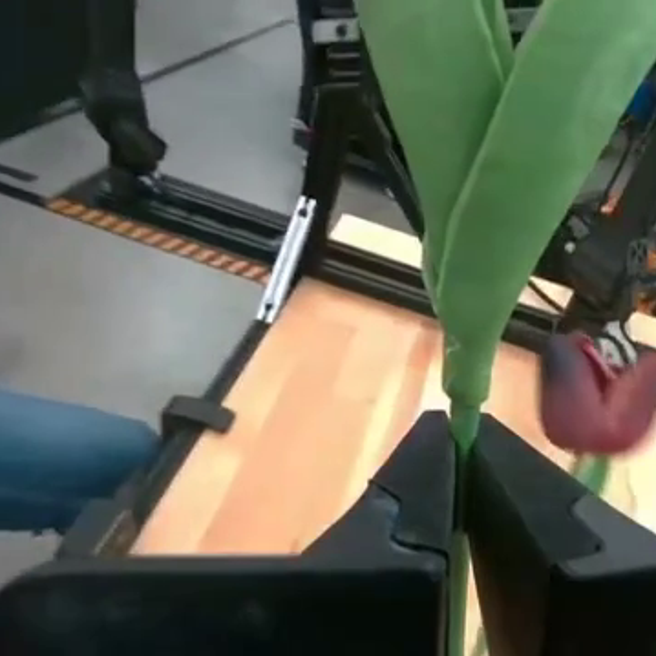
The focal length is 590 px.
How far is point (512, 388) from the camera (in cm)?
68.6
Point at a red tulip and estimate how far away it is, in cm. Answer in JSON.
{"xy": [600, 401], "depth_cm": 21.1}
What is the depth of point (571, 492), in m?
0.072
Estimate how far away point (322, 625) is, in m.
0.035
